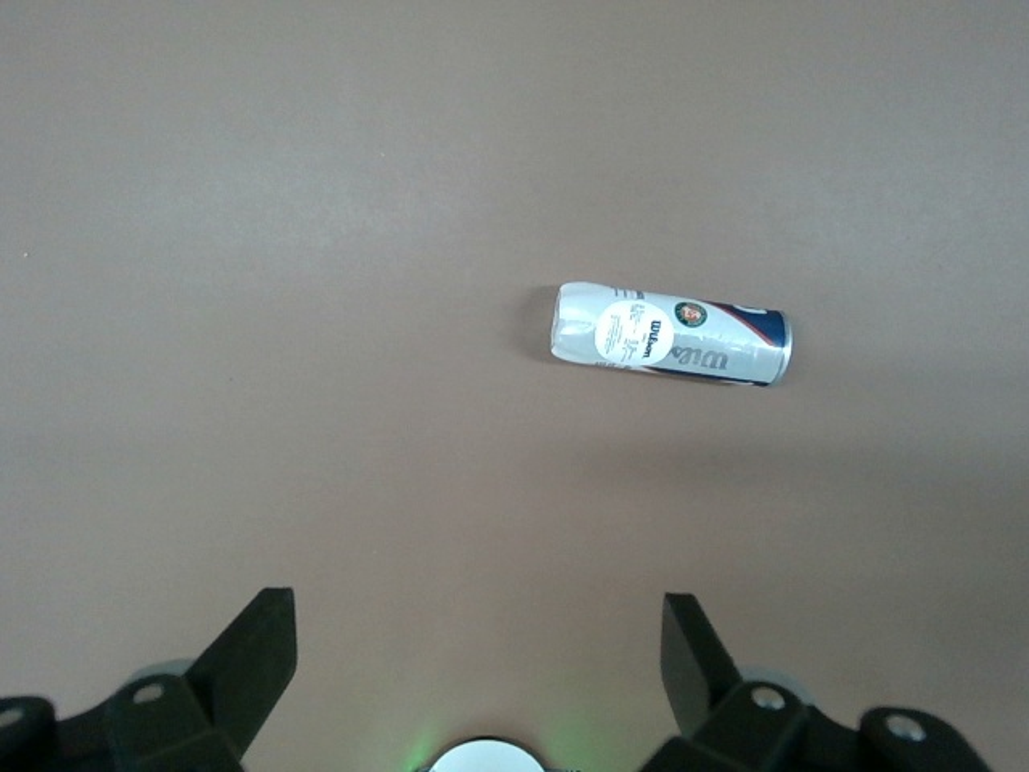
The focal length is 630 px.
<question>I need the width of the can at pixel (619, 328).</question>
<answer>Approximately 7.0 centimetres.</answer>
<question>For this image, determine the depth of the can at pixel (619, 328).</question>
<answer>Approximately 55.5 centimetres.</answer>
